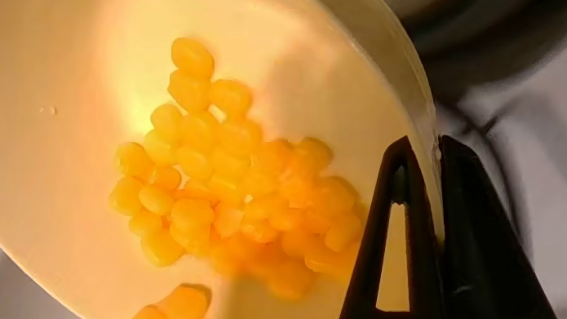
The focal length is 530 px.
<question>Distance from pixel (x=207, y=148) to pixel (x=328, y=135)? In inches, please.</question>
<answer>Roughly 1.8 inches in a straight line.</answer>
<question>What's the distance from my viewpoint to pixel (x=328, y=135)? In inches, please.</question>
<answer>Roughly 7.3 inches from the viewpoint.</answer>
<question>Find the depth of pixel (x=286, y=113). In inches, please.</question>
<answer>Depth: 7.5 inches.</answer>
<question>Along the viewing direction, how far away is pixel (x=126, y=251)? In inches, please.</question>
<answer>8.4 inches.</answer>
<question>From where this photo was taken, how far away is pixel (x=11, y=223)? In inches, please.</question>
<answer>7.7 inches from the camera.</answer>
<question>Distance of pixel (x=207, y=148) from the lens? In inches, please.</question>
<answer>Approximately 7.8 inches.</answer>
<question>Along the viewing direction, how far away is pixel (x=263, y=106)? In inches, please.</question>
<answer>That's 7.6 inches.</answer>
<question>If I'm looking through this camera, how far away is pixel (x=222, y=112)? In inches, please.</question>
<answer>7.8 inches, roughly.</answer>
